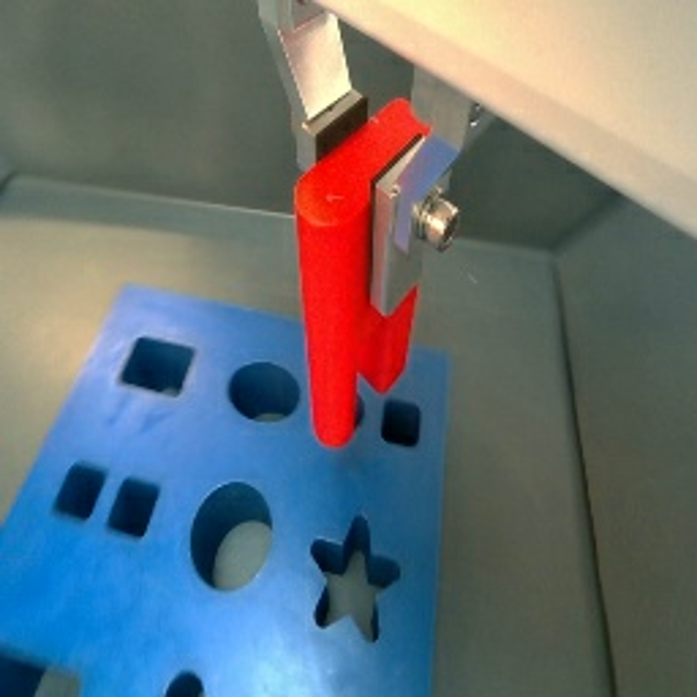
camera to pixel (363, 112) distance pls
A rough figure will do.
about 132 millimeters
Say whether pixel (132, 183) sits closer to the lens than pixel (363, 178) does. Yes or no?
no
What's the depth of pixel (545, 379) in this frame? A rough figure will do.
about 323 millimeters
Roughly how much farther back than pixel (306, 134) is pixel (194, 390)? A rough figure will do.
about 137 millimeters
How much distance separates the camera from pixel (300, 298)? A rough figure will do.
about 358 millimeters
Distance, pixel (300, 298) to pixel (363, 178)? A rough figure will do.
about 238 millimeters
